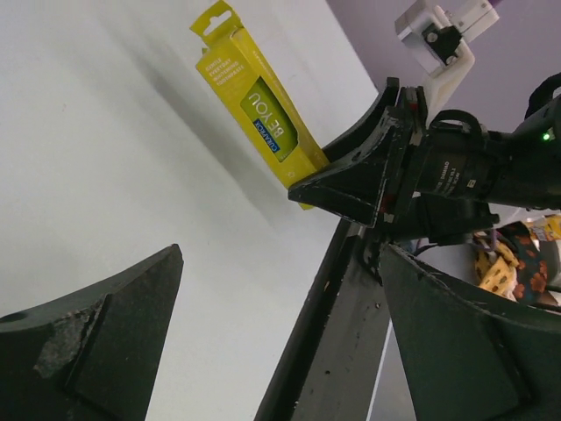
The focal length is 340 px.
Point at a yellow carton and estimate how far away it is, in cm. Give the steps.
Position in the image: (234, 67)
Edges: (229, 110), (277, 80)
Span in the image = sqrt((277 - 229)^2 + (110 - 80)^2) = 57 px
True span ≈ 4.5 cm
Distance from the camera = focal length * true span / span in the image = 340 * 4.5 / 57 = 26.8 cm
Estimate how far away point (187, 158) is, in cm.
31.4
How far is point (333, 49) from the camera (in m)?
0.550
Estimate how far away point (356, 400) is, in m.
0.405
